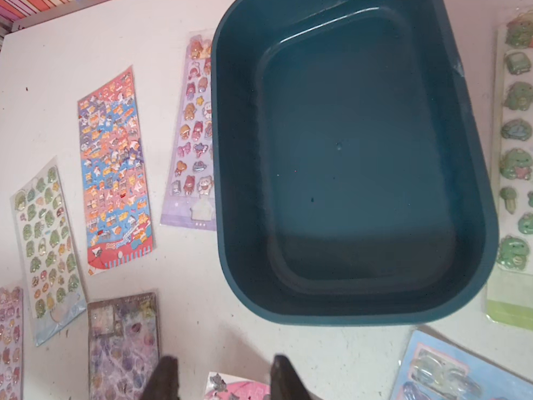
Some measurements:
1. The storage box near (348, 138): left or right of the hand?
right
